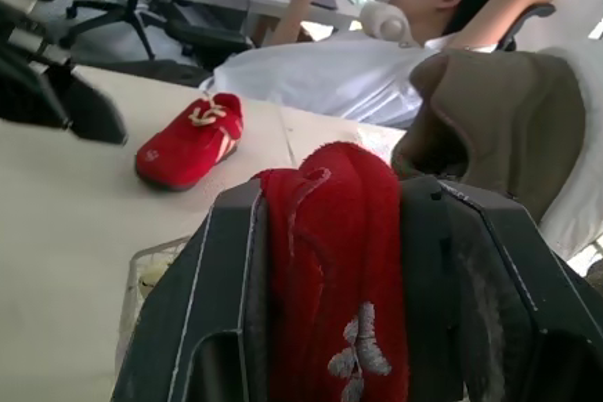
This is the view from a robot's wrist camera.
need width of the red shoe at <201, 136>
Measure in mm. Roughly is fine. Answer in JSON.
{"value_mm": 68}
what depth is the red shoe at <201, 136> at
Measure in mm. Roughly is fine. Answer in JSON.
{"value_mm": 584}
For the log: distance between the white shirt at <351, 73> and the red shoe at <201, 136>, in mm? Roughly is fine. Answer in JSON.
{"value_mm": 536}
